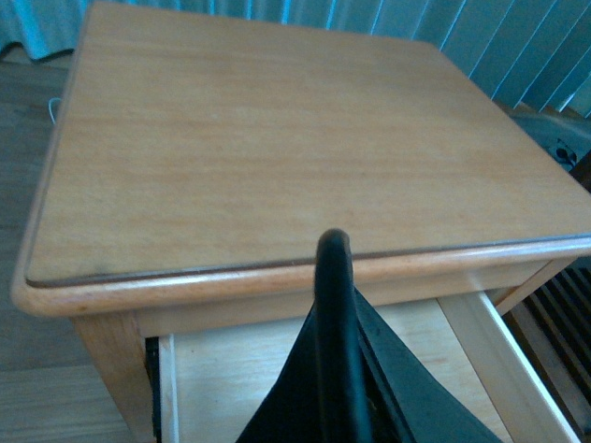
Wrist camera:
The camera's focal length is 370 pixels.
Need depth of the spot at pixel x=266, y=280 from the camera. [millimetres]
233 mm or so.
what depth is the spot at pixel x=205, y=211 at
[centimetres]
Roughly 25.2 cm from the viewpoint.
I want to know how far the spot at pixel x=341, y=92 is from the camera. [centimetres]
Approximately 42.0 cm.
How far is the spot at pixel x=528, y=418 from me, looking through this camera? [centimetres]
It's 37.1 cm away.
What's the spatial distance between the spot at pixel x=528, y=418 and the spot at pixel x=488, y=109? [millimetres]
Looks like 358 mm.
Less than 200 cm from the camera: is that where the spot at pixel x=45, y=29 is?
yes
